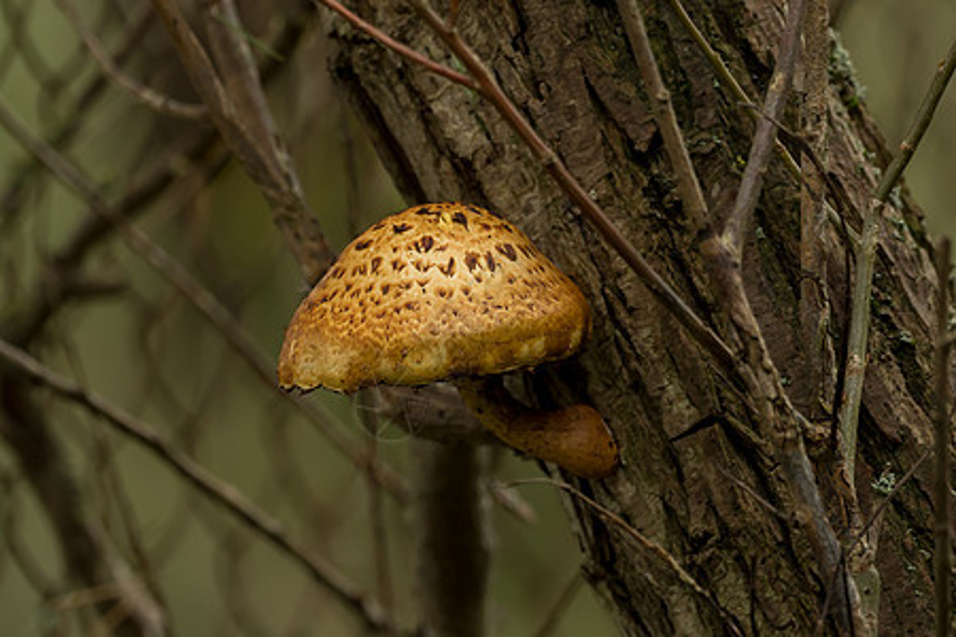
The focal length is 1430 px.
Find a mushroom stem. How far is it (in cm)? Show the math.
Position in the image: (544, 429)
Edge pixels: (455, 385), (617, 461)
Span in pixels = √((617 − 455)² + (461 − 385)²) = 179 px
True span ≈ 6.4 cm
Depth = focal length × true span / span in pixels = 1430 × 6.4 / 179 = 51.1 cm
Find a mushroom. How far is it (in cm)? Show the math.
Position in the image: (449, 323)
Edge pixels: (326, 277), (615, 446)
Span in pixels = √((615 − 326)² + (446 − 277)²) = 335 px
True span ≈ 11.2 cm
Depth = focal length × true span / span in pixels = 1430 × 11.2 / 335 = 47.8 cm
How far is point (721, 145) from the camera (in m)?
0.485
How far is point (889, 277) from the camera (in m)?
0.500
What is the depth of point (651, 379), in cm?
49.2
